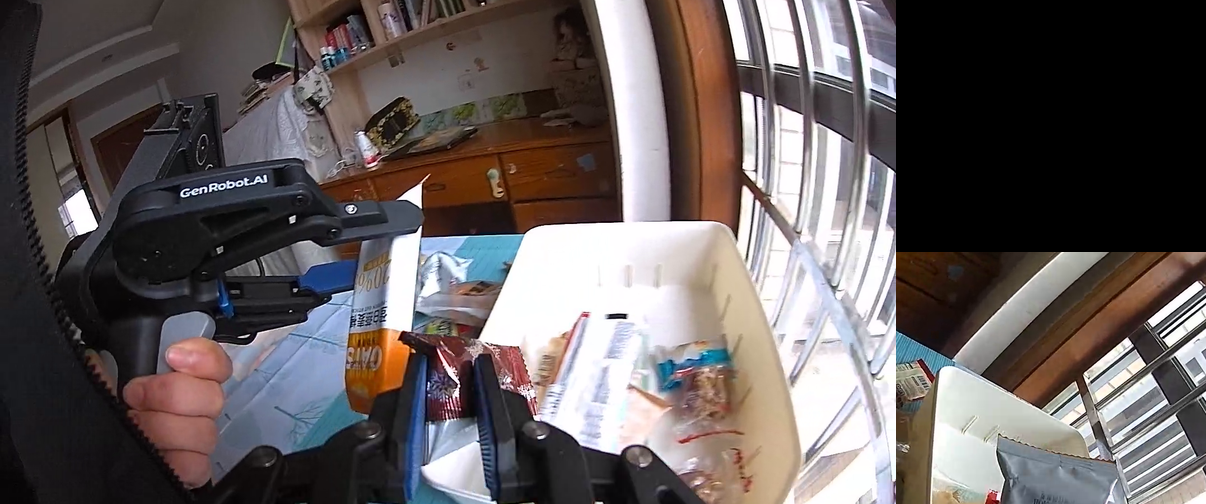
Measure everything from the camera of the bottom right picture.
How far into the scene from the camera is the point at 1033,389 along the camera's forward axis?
767 mm

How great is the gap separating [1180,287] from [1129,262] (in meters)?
0.129

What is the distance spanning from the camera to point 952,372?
1.073ft

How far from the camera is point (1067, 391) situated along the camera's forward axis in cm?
75.8

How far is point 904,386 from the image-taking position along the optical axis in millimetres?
355

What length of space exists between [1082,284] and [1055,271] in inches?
3.63

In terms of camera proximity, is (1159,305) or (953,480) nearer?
(953,480)

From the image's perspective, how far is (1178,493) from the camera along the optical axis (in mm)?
430

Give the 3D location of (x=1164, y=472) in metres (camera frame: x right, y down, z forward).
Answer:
(0.198, 0.157, 0.468)

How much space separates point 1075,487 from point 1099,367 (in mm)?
627

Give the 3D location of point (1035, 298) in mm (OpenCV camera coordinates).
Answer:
(-33, -184, 660)

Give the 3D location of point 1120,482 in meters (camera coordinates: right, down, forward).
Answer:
(0.127, 0.183, 0.498)

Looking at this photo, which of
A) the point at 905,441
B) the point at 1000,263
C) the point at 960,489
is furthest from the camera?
the point at 1000,263

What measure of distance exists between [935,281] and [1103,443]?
2.126 feet

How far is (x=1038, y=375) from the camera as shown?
0.738m

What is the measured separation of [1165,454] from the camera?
1.607 feet

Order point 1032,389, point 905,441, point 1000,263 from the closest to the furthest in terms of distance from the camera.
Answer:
1. point 905,441
2. point 1032,389
3. point 1000,263

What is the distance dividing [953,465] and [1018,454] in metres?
0.270

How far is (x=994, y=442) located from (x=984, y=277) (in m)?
0.573

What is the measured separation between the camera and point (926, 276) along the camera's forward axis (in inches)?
30.65

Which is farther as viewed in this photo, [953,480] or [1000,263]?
[1000,263]

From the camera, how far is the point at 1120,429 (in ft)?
1.964

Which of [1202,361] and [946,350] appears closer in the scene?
[1202,361]
